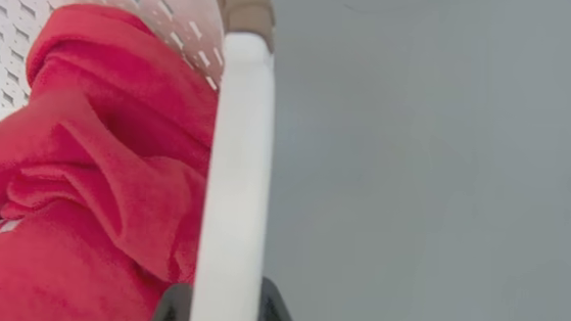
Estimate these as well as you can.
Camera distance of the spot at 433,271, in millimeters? 371 mm.
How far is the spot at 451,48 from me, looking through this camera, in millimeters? 410 mm.
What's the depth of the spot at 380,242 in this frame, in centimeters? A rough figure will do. 38 cm.
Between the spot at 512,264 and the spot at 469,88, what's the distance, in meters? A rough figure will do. 0.13 m.
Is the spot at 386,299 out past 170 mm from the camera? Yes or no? Yes.
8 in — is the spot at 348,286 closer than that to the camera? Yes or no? No.
